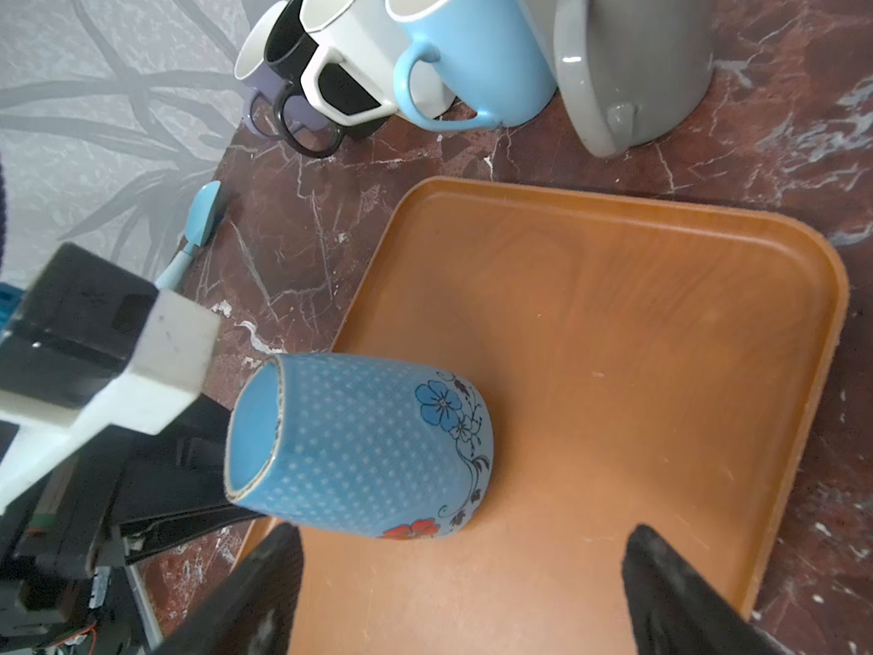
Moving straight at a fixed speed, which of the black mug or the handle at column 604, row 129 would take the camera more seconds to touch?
the black mug

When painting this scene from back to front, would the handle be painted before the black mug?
no

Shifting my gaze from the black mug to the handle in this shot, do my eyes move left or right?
right

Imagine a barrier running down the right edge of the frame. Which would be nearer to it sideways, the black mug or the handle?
the handle

